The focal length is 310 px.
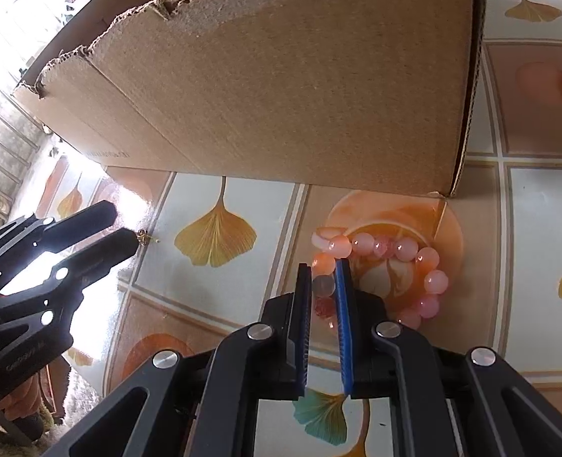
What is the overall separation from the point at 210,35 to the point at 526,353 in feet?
0.52

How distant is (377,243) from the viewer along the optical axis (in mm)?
128

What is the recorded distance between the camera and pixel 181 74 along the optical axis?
95 mm

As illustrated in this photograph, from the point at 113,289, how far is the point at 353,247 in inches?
6.26

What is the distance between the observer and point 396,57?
0.06m

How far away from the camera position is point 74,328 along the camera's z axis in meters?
0.19

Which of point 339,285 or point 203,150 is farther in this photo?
point 203,150

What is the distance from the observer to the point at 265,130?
11.7cm

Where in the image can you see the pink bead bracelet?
(425, 262)

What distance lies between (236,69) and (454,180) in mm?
92

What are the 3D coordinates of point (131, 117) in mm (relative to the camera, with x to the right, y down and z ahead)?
(-78, -54, 137)

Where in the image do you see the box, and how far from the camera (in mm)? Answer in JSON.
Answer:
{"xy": [299, 67], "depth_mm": 79}

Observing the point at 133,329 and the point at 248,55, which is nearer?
the point at 248,55

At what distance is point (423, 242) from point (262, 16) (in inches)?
4.17

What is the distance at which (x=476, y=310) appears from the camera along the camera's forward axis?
0.335 ft

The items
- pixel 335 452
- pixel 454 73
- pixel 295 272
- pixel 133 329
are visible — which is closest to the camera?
pixel 454 73

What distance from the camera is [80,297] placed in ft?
0.43

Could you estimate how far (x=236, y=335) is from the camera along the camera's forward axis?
82 mm

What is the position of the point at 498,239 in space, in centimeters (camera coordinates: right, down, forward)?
(9.1, 0.7, 10.7)
